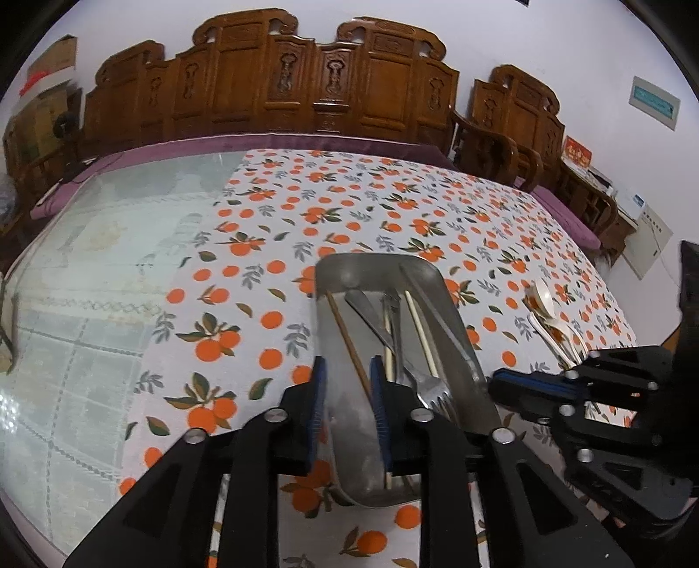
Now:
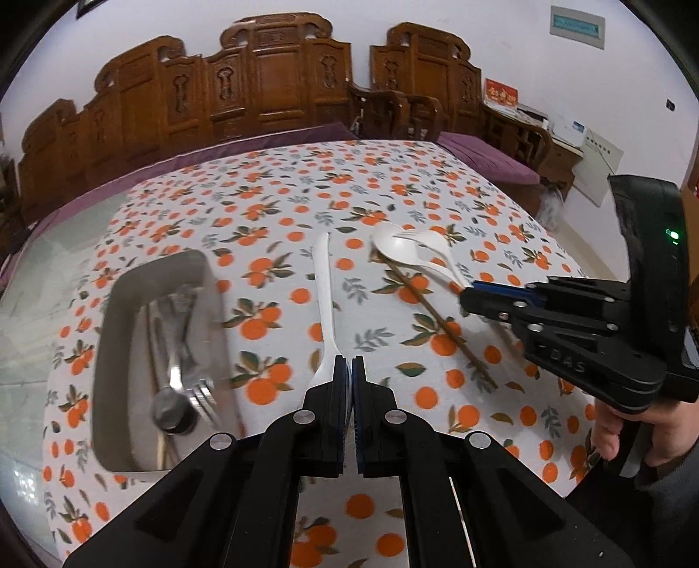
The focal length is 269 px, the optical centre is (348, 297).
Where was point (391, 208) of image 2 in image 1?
[527, 258]
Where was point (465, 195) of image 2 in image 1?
[568, 258]
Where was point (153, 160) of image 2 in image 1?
[241, 130]
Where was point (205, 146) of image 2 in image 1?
[301, 131]
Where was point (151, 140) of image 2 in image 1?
[244, 109]
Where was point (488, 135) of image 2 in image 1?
[559, 191]
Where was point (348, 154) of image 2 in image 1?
[475, 191]
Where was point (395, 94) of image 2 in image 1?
[508, 140]
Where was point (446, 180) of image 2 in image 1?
[553, 239]
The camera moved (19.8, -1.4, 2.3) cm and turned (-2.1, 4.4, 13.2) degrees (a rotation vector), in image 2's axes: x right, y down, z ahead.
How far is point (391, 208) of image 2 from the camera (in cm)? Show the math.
In image 1: (527, 258)
Lens distortion: too large to triangulate
Depth by eye ~ 40.1 cm
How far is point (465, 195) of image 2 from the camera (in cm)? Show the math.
In image 1: (568, 258)
Lens distortion: too large to triangulate
Depth by eye ~ 45.9 cm
